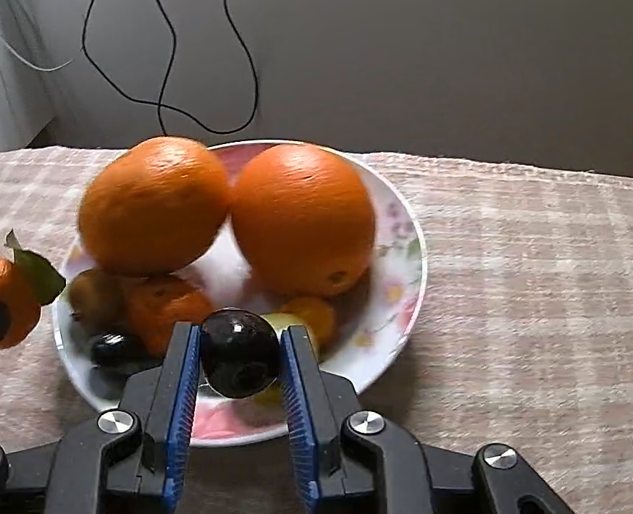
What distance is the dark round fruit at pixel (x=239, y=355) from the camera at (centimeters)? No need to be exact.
About 11 centimeters from the camera.
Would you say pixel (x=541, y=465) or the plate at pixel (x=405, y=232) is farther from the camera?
The plate at pixel (x=405, y=232) sits farther back.
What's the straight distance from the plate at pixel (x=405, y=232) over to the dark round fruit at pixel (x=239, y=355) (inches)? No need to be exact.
About 5 inches.
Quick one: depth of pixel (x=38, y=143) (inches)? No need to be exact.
Pixel (x=38, y=143) sits about 25 inches away.
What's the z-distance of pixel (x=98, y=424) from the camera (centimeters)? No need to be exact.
The depth is 7 centimeters.
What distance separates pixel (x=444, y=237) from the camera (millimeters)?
244 millimeters or so.
